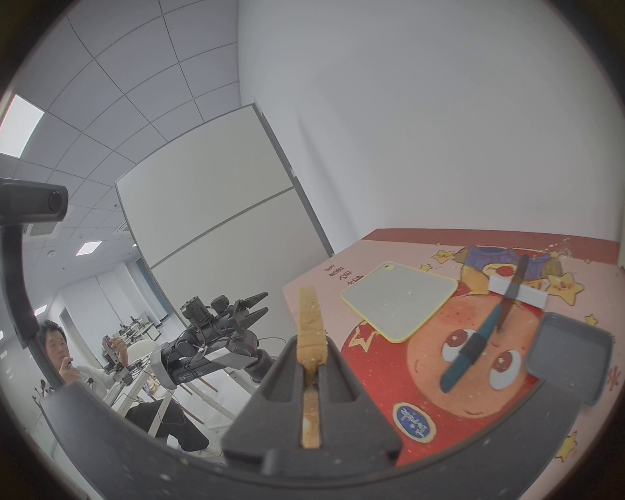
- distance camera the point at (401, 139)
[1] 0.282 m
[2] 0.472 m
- 2
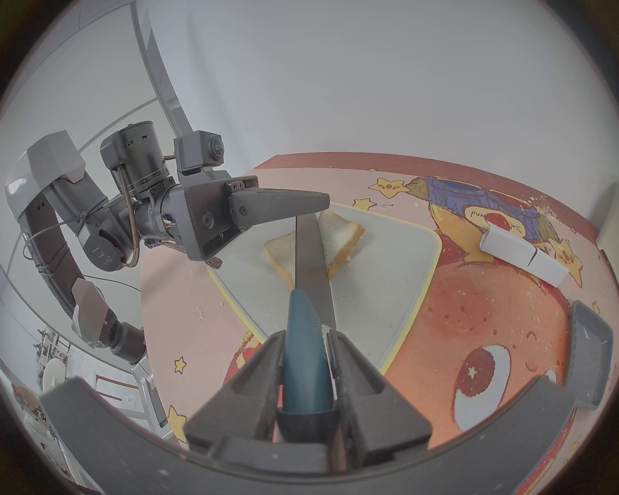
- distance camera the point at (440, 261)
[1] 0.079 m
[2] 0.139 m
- 2
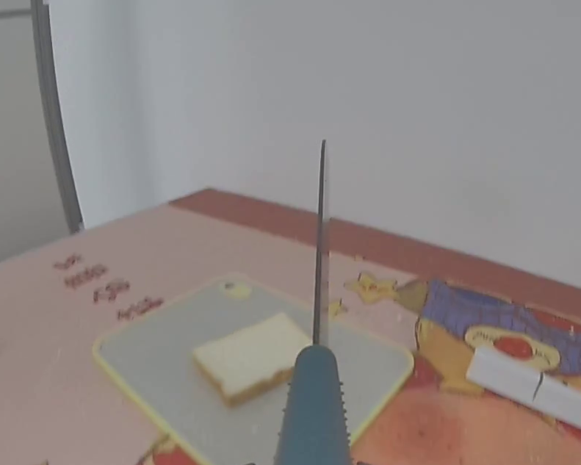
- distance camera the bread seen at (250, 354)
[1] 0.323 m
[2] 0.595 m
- 1
